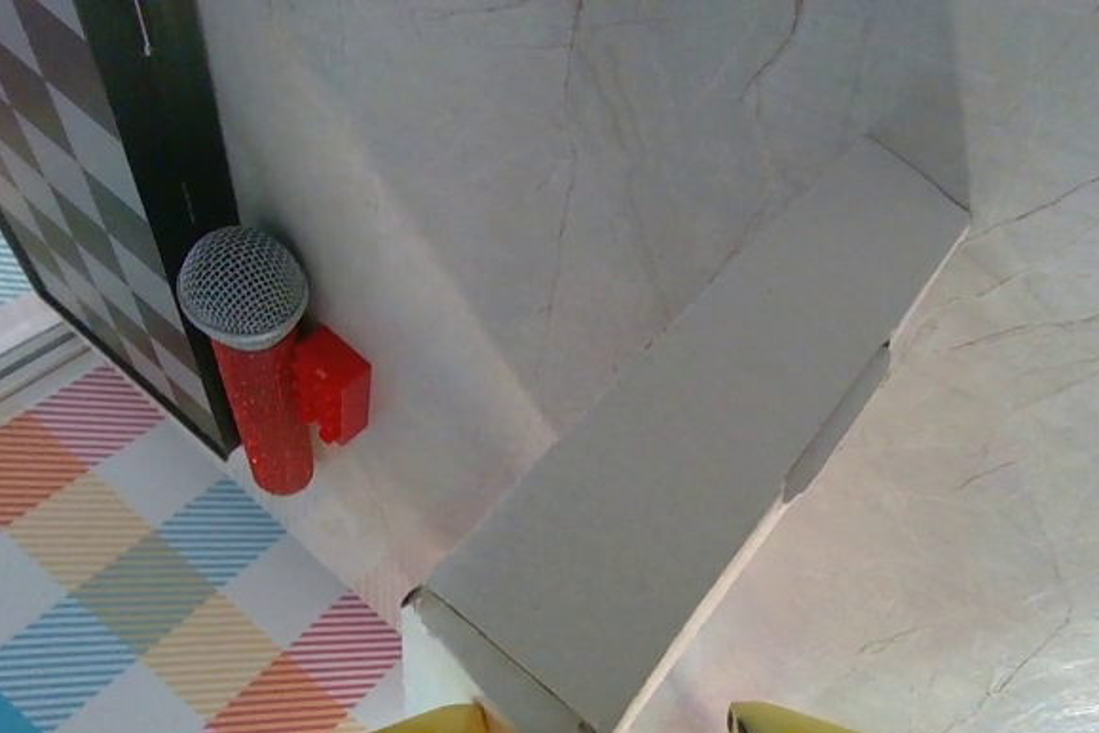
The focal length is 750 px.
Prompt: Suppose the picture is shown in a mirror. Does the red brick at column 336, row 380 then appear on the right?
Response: yes

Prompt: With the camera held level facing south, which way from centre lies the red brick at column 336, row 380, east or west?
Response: east

